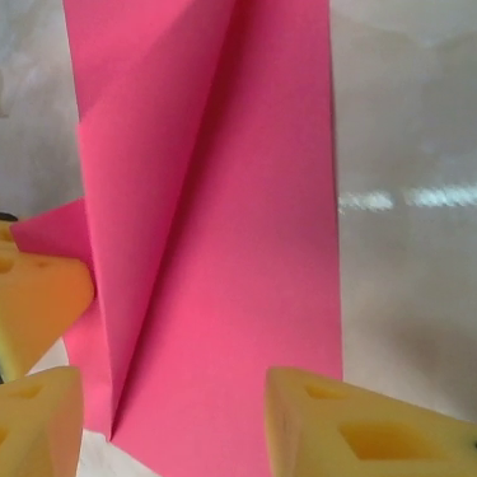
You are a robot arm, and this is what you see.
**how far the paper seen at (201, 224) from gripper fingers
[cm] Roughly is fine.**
6cm

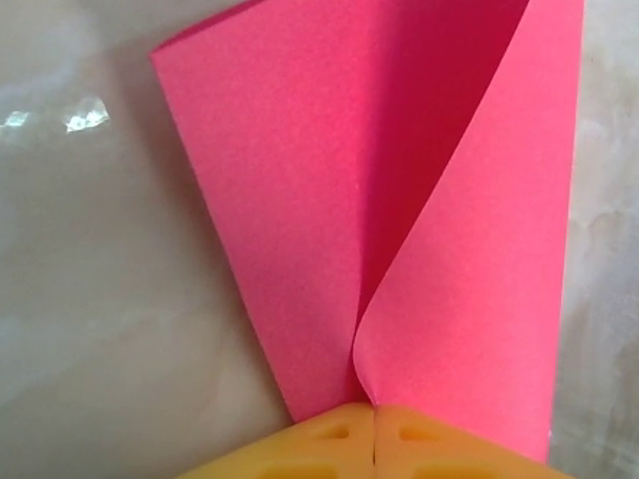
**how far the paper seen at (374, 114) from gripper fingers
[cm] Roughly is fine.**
5cm

